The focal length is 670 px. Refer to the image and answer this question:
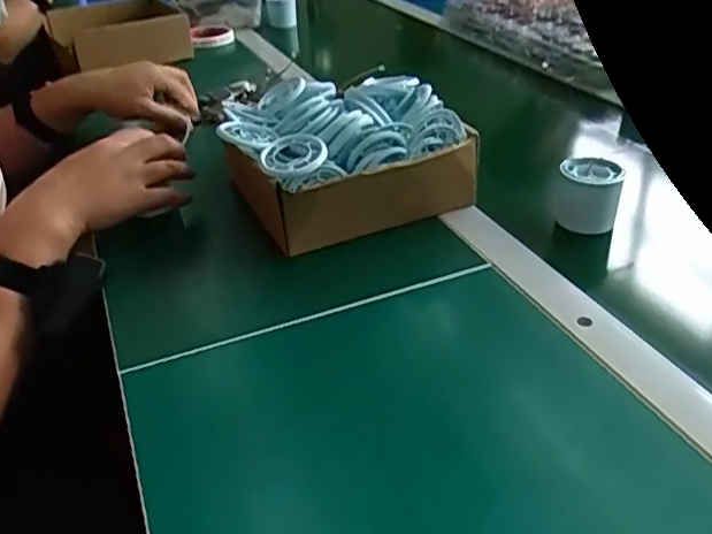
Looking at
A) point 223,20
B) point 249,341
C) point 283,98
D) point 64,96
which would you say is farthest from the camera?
point 223,20

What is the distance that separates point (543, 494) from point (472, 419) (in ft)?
0.385

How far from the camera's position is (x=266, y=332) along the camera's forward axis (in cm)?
50.1

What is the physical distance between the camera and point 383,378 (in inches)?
24.13

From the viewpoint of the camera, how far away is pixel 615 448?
668 millimetres

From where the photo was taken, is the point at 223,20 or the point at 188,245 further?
the point at 223,20

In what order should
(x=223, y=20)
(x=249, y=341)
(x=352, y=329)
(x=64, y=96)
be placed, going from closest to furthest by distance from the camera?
(x=249, y=341) → (x=352, y=329) → (x=64, y=96) → (x=223, y=20)

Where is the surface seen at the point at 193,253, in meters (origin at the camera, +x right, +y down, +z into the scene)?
(-0.163, -0.013, 0.678)

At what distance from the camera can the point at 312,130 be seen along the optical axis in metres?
0.613

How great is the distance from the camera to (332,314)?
52.6 centimetres

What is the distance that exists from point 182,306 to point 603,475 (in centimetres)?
45.1

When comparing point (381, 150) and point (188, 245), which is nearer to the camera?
point (381, 150)

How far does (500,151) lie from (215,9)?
864mm

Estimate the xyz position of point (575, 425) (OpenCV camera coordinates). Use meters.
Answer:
(0.217, 0.157, 0.667)

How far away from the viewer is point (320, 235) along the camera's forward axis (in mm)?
574

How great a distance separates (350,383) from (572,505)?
278 mm

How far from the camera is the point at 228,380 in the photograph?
0.526 metres

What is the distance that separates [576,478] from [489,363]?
0.168m

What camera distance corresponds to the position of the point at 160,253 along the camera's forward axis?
65.2 centimetres

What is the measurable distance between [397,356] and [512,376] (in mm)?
118

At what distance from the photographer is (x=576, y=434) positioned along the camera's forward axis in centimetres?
66.7

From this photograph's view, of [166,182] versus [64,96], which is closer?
[166,182]

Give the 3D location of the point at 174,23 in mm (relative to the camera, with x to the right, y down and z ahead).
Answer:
(-333, -445, 1232)
